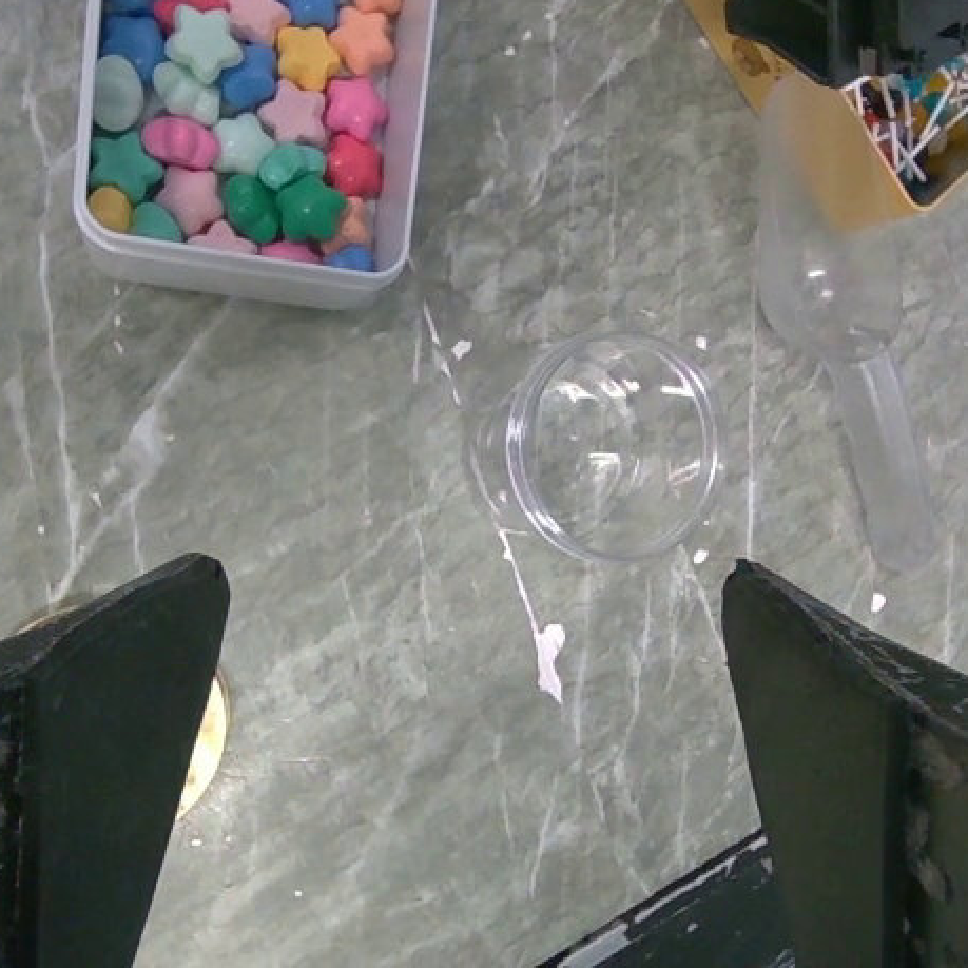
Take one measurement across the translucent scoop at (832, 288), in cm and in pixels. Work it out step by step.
True size ≈ 20.6 cm
Edge pixels: (761, 131), (933, 512)
Size in pixels = √((933 - 761)² + (512 - 131)²) = 418 px
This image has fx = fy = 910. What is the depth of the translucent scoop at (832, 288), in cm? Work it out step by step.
Depth = focal length × true size / size in pixels = 910 × 20.6 / 418 = 44.8 cm
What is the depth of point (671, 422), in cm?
39.8
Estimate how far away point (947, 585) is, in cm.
46.2
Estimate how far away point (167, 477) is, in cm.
32.2
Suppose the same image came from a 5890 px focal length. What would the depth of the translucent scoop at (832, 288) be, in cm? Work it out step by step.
Depth = focal length × true size / size in pixels = 5890 × 20.6 / 418 = 290.3 cm
